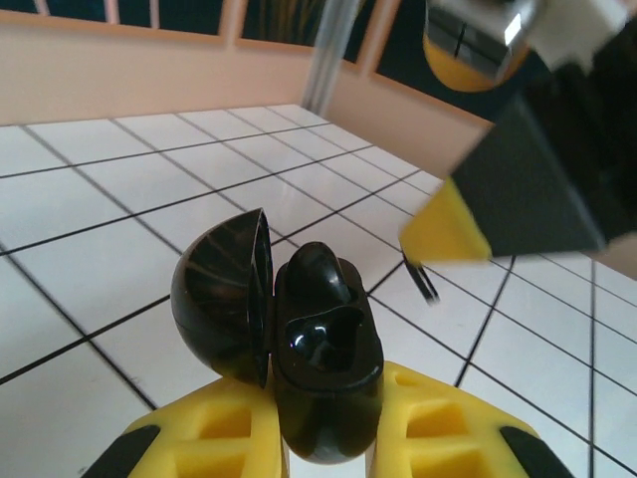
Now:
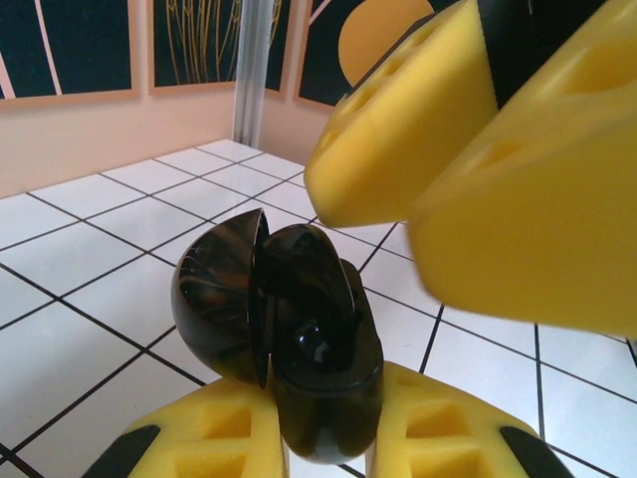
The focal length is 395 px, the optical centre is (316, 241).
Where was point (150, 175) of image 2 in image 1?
[222, 124]
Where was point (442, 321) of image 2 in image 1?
[496, 310]
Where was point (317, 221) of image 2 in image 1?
[378, 194]
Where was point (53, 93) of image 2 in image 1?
[148, 25]
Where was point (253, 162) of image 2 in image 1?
[319, 130]
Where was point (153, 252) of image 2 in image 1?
[221, 192]
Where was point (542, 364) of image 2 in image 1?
[596, 372]
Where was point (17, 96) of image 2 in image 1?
[121, 22]
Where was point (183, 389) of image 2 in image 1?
hidden
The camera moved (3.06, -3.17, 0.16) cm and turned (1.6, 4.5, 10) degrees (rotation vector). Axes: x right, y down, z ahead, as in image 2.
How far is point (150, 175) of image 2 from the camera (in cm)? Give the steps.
In image 1: (222, 124)
Lens distortion: small
Corrected for the turn = (222, 124) rotated by (-1.6, -4.5, -10) degrees = (171, 154)
Parallax in x = 171 - 150 = 21 px
Pixels from centre = 171 - 316 = -145 px
Depth = (focal length * move right - pixels from centre * move ahead) / parallax = (395 * 3.06 - (-145) * 0.16) / 21 = (1208.7 - (-23.2)) / 21 = 1231.9 / 21 = 58.7 cm
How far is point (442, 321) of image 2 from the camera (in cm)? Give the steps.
In image 1: (496, 310)
Lens distortion: small
Corrected for the turn = (496, 310) rotated by (-1.6, -4.5, -10) degrees = (470, 290)
Parallax in y = 290 - 321 = -31 px
Pixels from centre = 290 - 241 = 49 px
Depth = (focal length * move down - pixels from centre * move ahead) / parallax = (395 * (-3.17) - 49 * 0.16) / (-31) = (-1252.15 - 7.84) / (-31) = -1259.99 / (-31) = 40.6 cm
